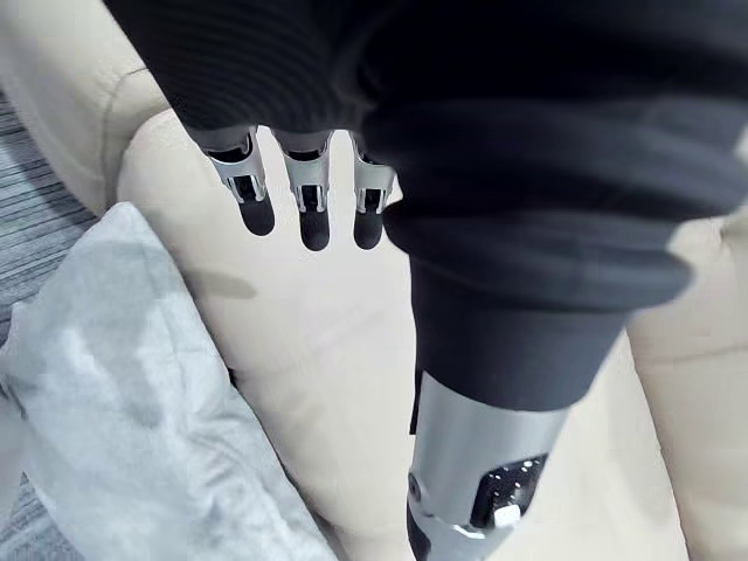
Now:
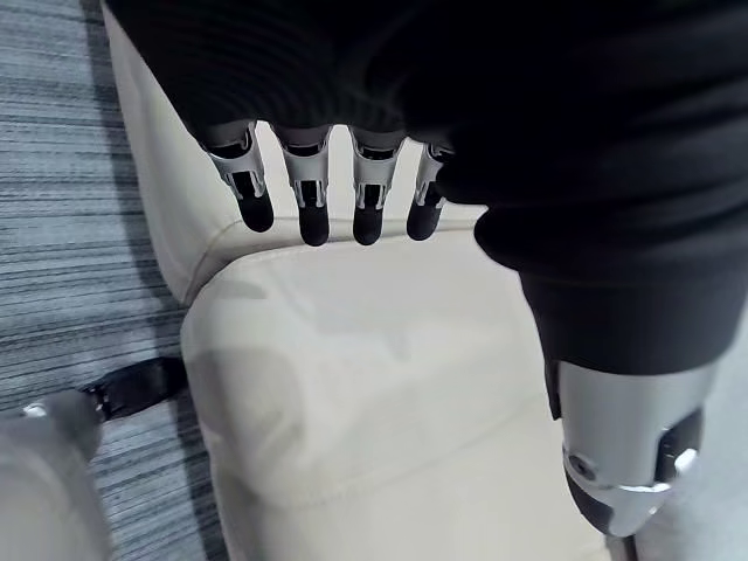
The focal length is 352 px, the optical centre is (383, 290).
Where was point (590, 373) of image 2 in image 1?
on the gripper
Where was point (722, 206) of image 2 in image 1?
on the gripper
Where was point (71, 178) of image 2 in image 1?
out of view
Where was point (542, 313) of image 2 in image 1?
on the gripper
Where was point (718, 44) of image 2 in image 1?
on the gripper
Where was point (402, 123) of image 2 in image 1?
on the gripper
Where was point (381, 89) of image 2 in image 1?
on the gripper
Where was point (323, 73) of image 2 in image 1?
on the gripper
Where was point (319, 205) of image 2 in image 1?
on the gripper
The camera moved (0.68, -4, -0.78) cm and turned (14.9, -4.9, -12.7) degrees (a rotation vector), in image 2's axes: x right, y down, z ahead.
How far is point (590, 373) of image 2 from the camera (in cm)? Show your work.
Match in image 1: it moves with the camera, so can't triangulate
Depth by eye ≈ 6.4 cm
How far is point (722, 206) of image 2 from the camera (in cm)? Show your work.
Match in image 1: it moves with the camera, so can't triangulate
Depth by eye ≈ 4.8 cm
